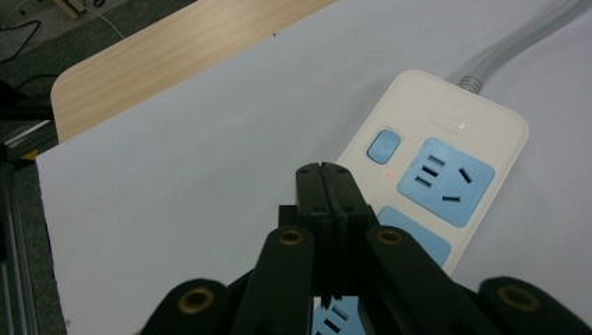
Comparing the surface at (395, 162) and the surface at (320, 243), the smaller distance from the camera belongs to the surface at (320, 243).
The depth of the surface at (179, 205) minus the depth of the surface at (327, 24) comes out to -30 millimetres.
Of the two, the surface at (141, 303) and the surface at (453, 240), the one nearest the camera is the surface at (453, 240).
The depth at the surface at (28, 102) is 1028 millimetres.
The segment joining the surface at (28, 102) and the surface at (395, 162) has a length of 1321 millimetres.
